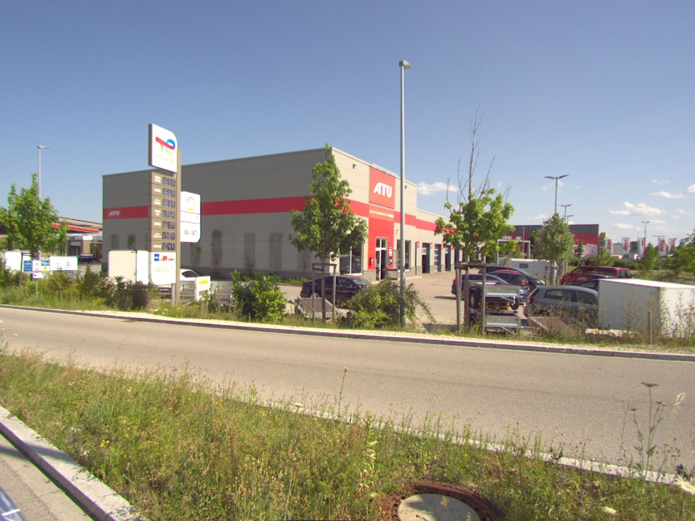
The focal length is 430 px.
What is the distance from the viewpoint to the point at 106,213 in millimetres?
39654

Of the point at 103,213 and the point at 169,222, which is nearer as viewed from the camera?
the point at 169,222

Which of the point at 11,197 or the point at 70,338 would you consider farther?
the point at 11,197

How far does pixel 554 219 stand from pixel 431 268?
81.7 feet

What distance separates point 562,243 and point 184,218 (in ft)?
74.8

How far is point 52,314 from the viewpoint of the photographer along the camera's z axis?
13.6m

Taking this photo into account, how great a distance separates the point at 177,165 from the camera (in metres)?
15.5

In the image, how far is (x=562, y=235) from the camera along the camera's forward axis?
27.9 meters

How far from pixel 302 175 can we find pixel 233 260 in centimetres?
839

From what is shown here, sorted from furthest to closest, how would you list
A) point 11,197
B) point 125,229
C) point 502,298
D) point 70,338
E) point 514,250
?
point 125,229 > point 11,197 > point 502,298 > point 514,250 > point 70,338

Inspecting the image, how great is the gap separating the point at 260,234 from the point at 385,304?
21.4m

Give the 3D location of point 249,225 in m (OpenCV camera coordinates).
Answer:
(-7.25, -2.56, 31.66)

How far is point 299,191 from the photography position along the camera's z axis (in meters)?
29.7

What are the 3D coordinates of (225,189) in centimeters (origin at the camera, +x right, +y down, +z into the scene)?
(-938, -534, 3283)

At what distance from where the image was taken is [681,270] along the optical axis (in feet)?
159

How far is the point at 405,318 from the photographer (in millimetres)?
12703

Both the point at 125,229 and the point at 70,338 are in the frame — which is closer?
the point at 70,338

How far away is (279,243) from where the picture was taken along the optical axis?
30.5 m

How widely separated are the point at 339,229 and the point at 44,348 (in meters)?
7.91

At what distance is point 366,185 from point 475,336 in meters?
24.1

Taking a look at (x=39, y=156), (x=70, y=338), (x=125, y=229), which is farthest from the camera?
(x=125, y=229)

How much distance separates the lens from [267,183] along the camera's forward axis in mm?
31007

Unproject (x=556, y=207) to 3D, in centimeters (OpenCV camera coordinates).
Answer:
(1445, -360, 3108)
